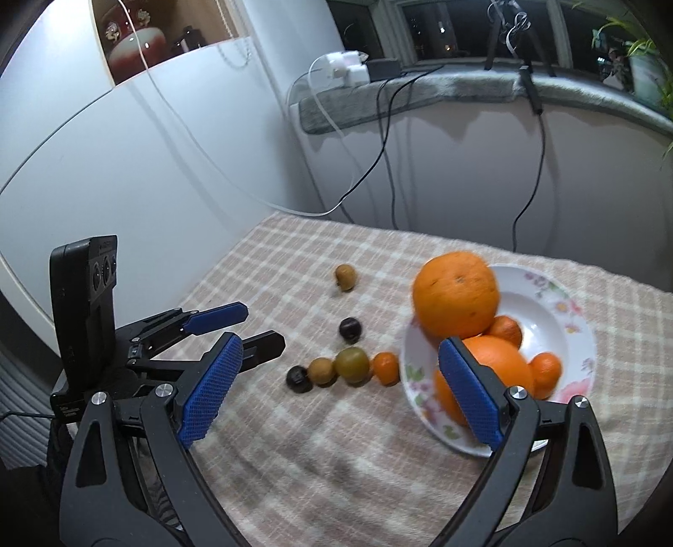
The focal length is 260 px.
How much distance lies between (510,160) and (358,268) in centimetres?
29.8

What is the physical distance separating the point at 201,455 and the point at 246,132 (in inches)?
21.08

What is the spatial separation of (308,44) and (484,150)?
1.664 ft

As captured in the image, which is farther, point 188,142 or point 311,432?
point 188,142

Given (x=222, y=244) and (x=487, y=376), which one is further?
(x=222, y=244)

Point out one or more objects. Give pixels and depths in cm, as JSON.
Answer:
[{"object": "flowered plate", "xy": [559, 303], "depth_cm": 17.3}]

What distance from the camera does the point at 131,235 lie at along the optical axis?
320mm

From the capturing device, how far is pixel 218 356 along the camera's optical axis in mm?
89

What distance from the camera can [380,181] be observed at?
51.2cm

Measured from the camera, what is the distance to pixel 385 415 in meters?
0.191

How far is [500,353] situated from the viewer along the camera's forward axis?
0.431 feet

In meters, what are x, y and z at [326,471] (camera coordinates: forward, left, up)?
(0.164, 0.010, -0.168)

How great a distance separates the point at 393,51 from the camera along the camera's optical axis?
2.635 feet

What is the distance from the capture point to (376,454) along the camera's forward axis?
0.165 metres

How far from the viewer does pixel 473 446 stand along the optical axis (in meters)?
0.125

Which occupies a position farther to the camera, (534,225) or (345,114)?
(345,114)

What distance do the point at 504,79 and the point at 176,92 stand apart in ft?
1.703

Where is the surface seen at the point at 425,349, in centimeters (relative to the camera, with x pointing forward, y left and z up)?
(20.3, -7.4, -7.1)
